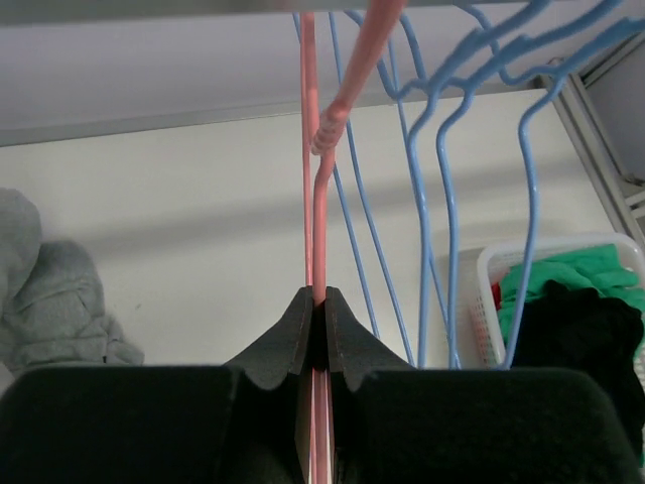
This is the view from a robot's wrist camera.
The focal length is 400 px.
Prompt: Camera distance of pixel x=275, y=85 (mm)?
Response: 599 millimeters

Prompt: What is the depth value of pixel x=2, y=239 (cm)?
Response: 37.8 centimeters

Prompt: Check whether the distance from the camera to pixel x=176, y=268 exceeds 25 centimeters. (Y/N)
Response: Y

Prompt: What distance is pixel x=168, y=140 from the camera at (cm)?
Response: 58.2 centimeters

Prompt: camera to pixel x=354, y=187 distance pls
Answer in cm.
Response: 61.6 centimeters

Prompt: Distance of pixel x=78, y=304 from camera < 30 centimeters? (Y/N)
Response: N

